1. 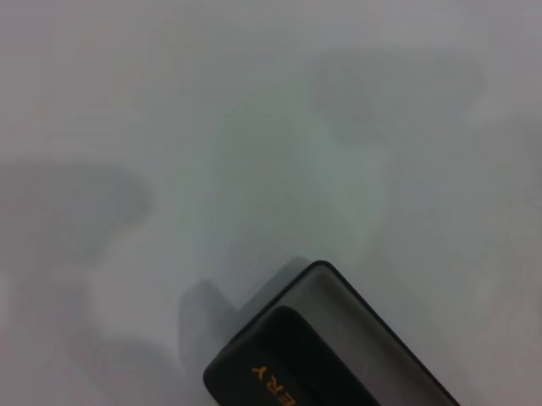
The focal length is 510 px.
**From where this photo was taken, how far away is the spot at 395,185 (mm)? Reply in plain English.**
About 280mm.

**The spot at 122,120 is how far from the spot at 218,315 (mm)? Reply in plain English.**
About 109mm.

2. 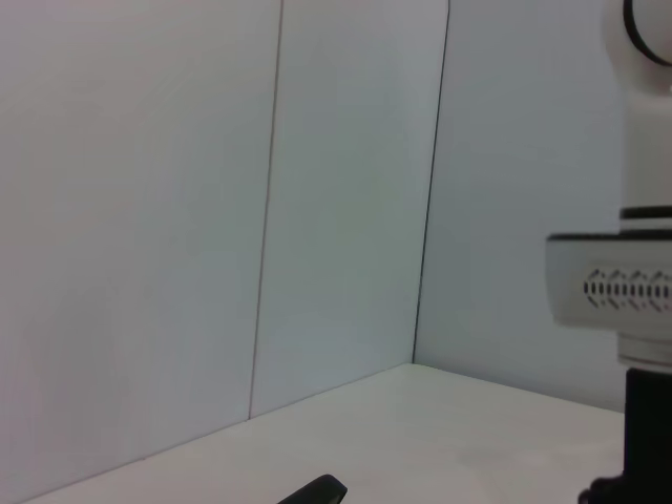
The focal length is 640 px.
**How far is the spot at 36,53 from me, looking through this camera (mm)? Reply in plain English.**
Looks like 424mm.

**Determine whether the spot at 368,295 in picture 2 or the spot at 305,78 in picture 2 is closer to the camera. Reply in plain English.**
Pretty sure it's the spot at 305,78 in picture 2.

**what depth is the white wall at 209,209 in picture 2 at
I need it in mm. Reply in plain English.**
Around 572mm.

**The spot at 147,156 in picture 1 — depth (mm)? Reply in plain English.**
Depth: 259mm.

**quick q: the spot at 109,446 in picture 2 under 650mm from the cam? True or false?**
true

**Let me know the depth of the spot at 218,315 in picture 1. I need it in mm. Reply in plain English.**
247mm.

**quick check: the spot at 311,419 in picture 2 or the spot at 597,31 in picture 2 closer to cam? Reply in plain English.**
The spot at 311,419 in picture 2 is nearer the lens.

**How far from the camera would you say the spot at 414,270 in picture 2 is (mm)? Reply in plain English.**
Approximately 934mm.

